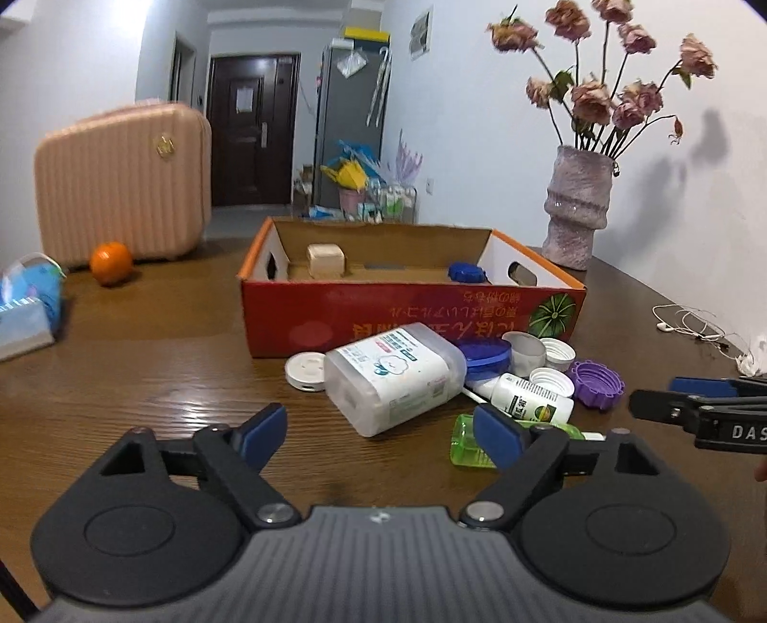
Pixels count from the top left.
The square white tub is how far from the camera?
22.2 cm
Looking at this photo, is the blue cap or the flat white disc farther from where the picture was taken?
The blue cap
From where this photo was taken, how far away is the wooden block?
44.7 cm
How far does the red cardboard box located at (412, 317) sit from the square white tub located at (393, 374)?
8.5 cm
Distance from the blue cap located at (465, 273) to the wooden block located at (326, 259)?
19.0 cm
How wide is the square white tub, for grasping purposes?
6.4 cm
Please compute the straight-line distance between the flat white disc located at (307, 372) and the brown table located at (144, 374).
14.4 cm
